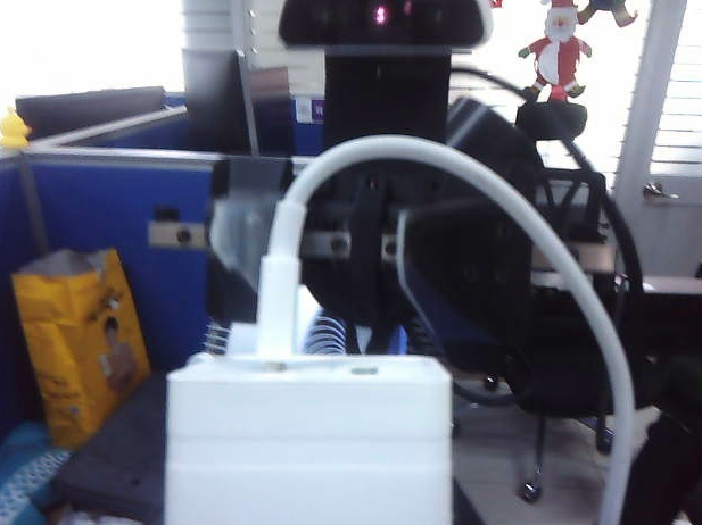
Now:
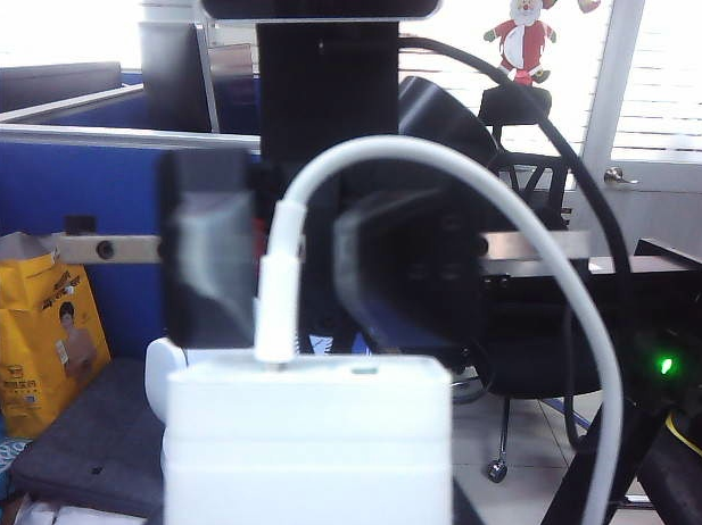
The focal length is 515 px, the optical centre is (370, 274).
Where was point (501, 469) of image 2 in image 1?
[535, 490]
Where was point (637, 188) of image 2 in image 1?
[678, 202]
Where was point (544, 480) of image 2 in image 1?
[581, 501]
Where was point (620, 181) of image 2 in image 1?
[660, 196]
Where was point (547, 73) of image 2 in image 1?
[583, 88]
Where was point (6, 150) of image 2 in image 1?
[57, 171]
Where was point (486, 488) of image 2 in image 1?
[519, 508]
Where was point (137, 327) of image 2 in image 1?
[176, 341]
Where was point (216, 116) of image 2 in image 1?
[255, 135]
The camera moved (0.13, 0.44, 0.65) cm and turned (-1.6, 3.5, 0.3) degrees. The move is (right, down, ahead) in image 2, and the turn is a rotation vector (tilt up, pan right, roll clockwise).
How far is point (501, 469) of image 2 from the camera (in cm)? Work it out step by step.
Same point in image 1: (535, 490)
Lens distortion: small
Without the rotation = (535, 490) rotated by (1.6, -3.5, -0.3) degrees = (500, 469)
Parallax in x = 500 − 501 = -1 px, too small to triangulate
Estimated depth ≈ 164.3 cm
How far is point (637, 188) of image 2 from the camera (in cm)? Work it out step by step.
Same point in image 1: (678, 202)
Lens distortion: small
Without the rotation = (678, 202) rotated by (1.6, -3.5, -0.3) degrees = (638, 188)
Parallax in x = 638 − 637 = 1 px, too small to triangulate
Estimated depth ≈ 200.3 cm
